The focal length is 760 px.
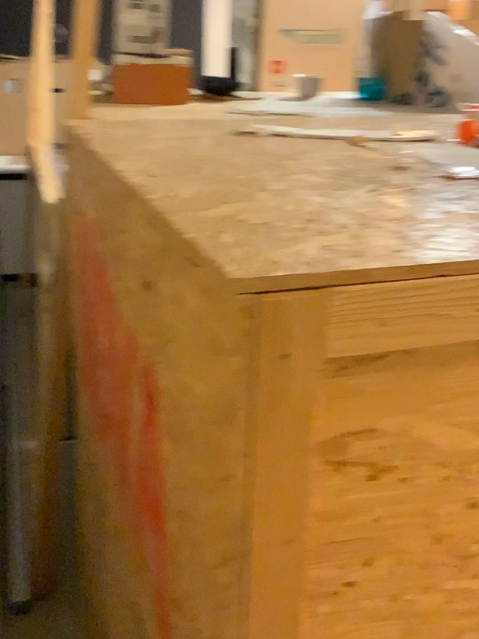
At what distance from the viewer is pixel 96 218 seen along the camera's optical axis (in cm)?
116

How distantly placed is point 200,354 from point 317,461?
146 millimetres

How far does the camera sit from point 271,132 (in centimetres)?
138

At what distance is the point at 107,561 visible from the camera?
53.7 inches

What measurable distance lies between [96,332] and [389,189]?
0.55 meters

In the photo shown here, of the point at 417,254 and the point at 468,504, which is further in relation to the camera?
the point at 468,504

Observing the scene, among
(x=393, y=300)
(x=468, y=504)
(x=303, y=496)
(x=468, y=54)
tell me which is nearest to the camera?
(x=393, y=300)

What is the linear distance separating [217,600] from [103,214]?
0.58 m

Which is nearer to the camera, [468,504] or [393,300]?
[393,300]

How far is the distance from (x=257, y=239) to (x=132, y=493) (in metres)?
0.52

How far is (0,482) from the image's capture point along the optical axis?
2623 millimetres

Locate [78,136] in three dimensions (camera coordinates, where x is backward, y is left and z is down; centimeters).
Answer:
(-132, 28, -32)

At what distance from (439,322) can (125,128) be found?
89cm

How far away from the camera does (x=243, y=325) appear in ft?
2.03

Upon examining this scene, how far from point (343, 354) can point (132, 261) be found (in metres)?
0.36

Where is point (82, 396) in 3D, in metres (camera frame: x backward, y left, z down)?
(-1.48, 0.31, 0.15)

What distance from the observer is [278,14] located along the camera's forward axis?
4313 mm

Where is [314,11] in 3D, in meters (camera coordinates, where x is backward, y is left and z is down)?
(-4.35, -0.43, -1.77)

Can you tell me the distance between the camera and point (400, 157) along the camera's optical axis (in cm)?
119

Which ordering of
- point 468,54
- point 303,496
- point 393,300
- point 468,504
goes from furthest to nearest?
point 468,54
point 468,504
point 303,496
point 393,300

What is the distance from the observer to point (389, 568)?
79 centimetres

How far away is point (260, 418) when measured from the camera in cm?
64
